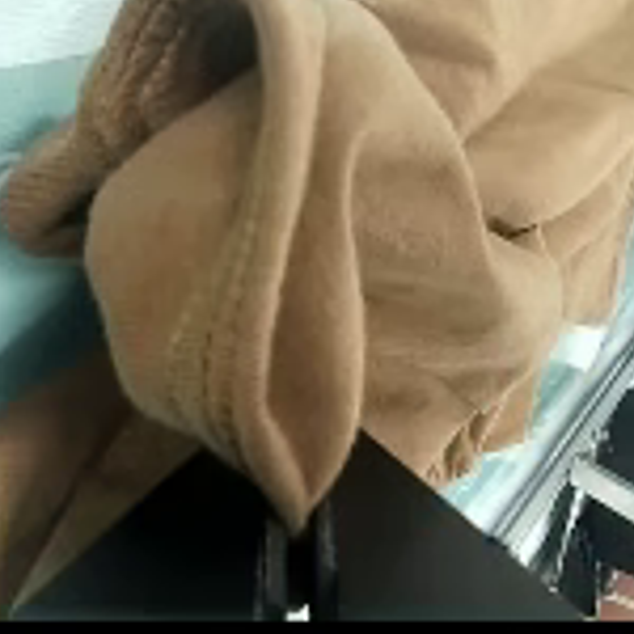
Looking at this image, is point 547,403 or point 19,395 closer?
point 19,395

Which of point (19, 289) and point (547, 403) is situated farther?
point (547, 403)

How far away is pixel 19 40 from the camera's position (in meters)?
0.167

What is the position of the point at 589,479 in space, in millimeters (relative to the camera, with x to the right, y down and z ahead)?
(200, 119, 749)

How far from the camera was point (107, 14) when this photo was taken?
0.183 meters

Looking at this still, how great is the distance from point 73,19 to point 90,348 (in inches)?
2.61

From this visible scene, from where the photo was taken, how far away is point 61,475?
0.661ft

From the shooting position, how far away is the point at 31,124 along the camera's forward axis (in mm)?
174

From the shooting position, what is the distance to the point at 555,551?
2.692ft

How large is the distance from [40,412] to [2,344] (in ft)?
0.051

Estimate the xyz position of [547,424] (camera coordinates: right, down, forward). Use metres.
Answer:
(0.145, 0.068, 0.641)

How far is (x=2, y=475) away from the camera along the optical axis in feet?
0.616

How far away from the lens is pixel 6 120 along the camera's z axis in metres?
0.169

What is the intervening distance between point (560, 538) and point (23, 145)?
2.342 ft

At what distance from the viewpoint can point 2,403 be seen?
191mm

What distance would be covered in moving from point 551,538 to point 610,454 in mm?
80

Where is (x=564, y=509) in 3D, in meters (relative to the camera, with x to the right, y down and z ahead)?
(0.193, 0.150, 0.798)

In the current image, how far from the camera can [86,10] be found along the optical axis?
0.178 metres

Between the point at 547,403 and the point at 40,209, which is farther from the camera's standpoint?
the point at 547,403
